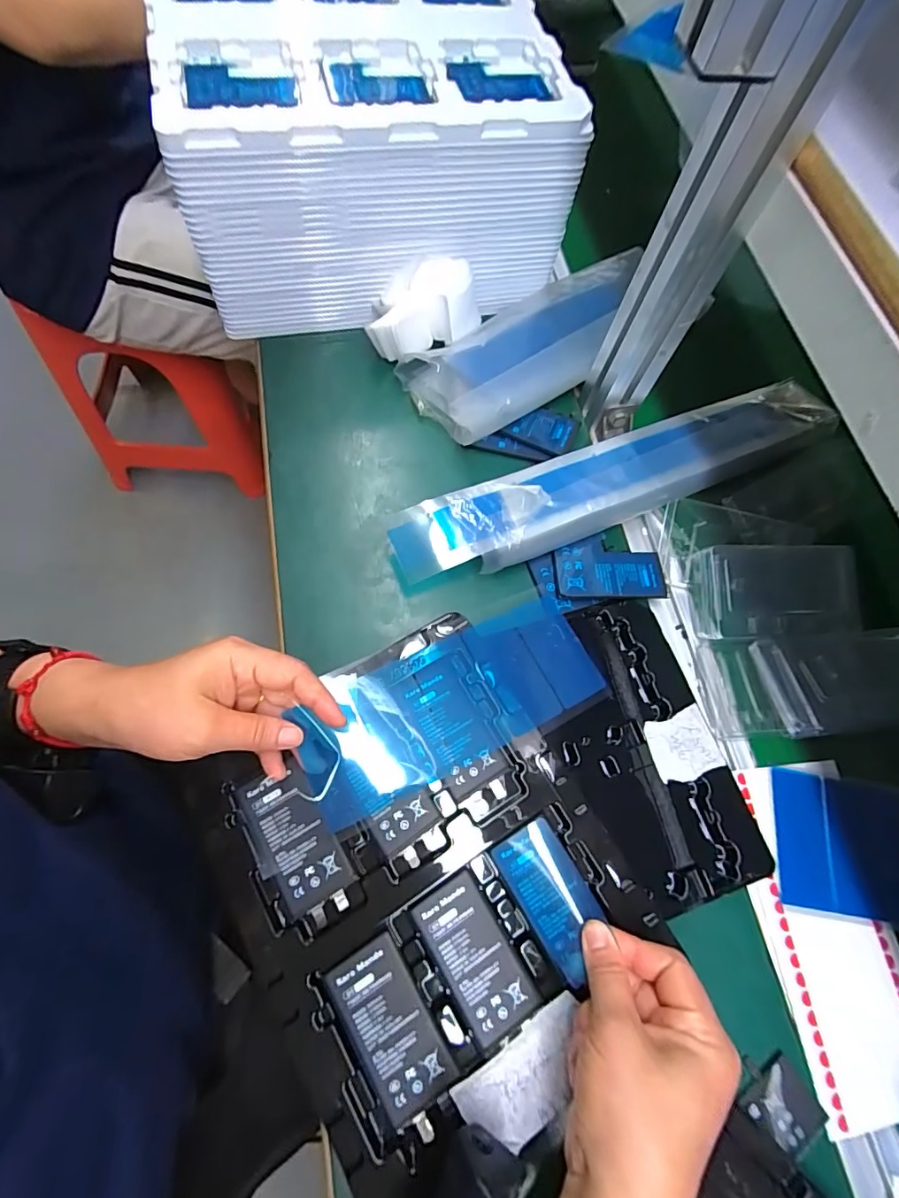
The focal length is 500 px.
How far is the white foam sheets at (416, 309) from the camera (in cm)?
44.7
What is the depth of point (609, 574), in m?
0.401
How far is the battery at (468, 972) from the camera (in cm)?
29.5
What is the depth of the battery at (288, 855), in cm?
31.0
